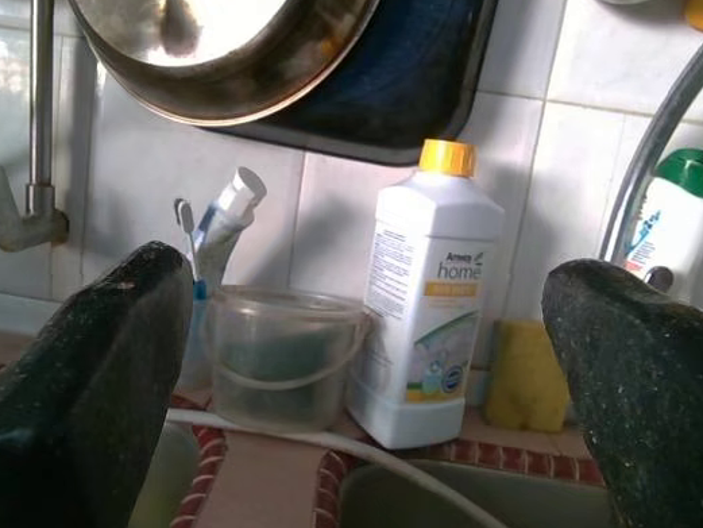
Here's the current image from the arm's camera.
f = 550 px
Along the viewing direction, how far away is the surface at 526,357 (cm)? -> approximately 46 cm
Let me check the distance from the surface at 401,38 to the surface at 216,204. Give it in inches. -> approximately 7 in
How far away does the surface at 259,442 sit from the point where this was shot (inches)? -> approximately 15 in
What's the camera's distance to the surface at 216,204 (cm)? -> approximately 39 cm
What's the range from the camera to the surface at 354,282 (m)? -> approximately 0.48 m
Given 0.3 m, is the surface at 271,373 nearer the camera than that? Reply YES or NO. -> NO
